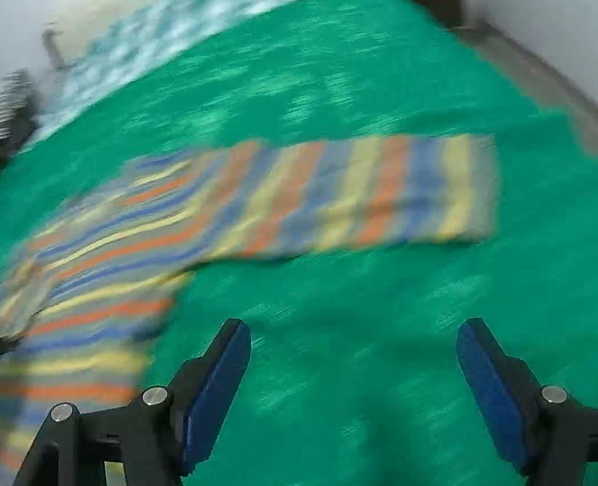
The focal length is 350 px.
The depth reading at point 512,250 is one hundred eighty-seven millimetres.
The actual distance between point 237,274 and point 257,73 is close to three hundred eighty-four millimetres.
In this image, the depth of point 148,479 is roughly fifty-three millimetres.
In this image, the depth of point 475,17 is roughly one thousand three hundred eighty-two millimetres.
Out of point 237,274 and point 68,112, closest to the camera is point 237,274.
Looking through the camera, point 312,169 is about two hundred ninety-four millimetres away.
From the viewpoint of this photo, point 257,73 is five hundred fourteen millimetres away.
